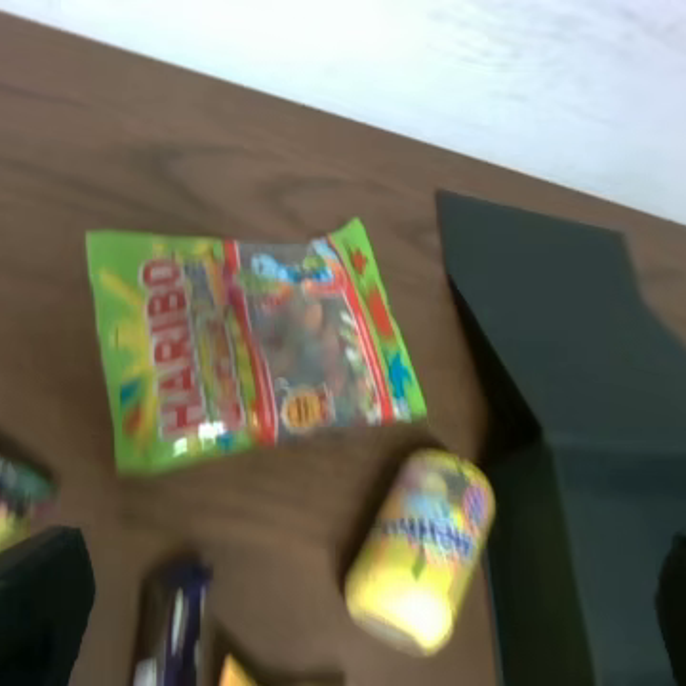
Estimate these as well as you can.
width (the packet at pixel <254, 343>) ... 0.177 m
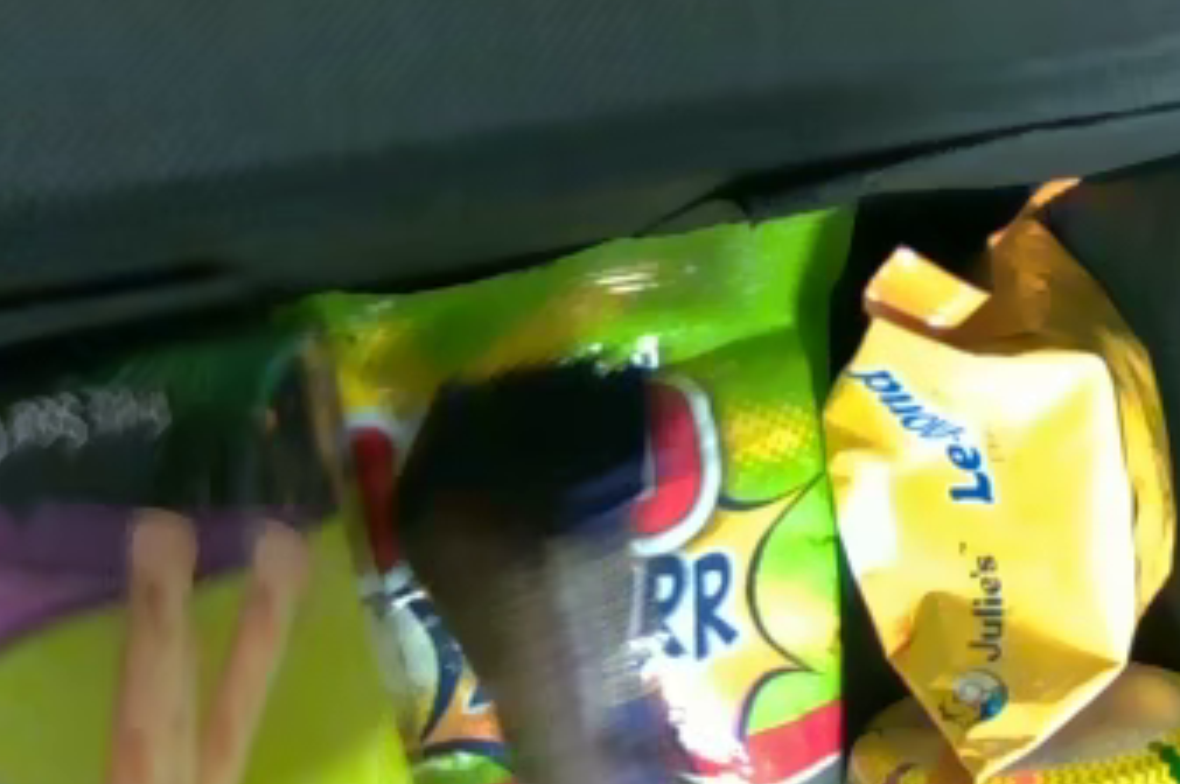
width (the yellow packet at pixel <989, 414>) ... 0.043 m
